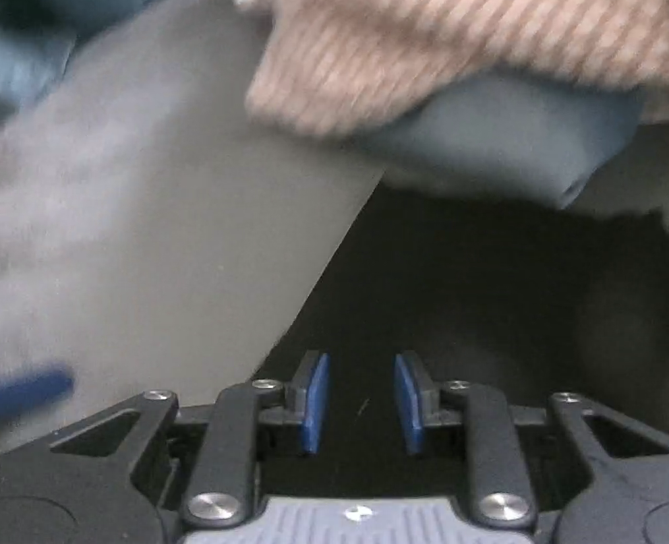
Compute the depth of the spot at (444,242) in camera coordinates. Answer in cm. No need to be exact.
22 cm.
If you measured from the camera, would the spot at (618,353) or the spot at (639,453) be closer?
The spot at (639,453).
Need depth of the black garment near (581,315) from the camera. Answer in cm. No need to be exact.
18 cm.
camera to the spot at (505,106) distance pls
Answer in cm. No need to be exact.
21 cm.
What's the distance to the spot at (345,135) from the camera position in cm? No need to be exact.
27 cm.
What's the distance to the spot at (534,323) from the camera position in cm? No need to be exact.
18 cm.
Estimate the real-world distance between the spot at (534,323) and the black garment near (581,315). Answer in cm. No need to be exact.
2 cm.
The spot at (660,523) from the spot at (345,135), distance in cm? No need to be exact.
25 cm.
